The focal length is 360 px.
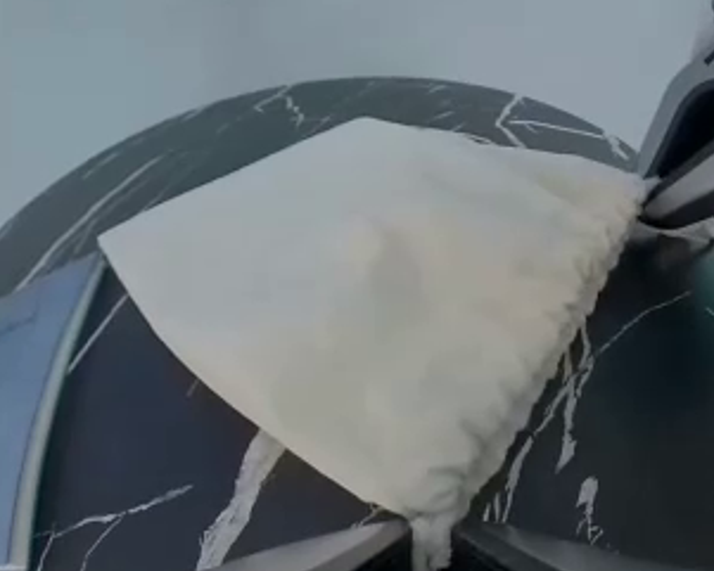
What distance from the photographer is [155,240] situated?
232mm

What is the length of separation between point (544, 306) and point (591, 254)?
0.047 meters

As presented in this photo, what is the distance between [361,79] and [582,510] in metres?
0.620

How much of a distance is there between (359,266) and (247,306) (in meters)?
0.056

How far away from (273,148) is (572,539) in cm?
38.6

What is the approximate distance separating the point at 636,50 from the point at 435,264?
1.041 metres

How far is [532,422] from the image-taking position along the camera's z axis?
4.62 inches

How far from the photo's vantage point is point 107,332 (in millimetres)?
197

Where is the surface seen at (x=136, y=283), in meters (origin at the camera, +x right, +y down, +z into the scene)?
(-0.139, -0.005, 0.217)

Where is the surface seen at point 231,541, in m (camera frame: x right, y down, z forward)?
(-0.047, 0.086, 0.104)

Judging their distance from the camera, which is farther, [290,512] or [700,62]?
[700,62]

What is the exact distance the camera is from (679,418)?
0.329 feet

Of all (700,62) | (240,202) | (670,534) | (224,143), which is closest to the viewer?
(670,534)

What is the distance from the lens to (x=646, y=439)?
98 millimetres

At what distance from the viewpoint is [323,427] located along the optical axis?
128mm

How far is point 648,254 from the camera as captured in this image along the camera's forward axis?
17.1 cm

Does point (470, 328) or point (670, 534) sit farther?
point (470, 328)

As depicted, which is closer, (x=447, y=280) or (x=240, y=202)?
(x=447, y=280)

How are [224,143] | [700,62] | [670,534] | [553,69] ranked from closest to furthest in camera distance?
[670,534] → [700,62] → [224,143] → [553,69]

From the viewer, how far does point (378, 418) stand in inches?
4.92

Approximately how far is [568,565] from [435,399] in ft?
0.246

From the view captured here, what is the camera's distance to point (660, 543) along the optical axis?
7.1 centimetres

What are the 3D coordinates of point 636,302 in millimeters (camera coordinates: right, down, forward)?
(141, 4, 147)
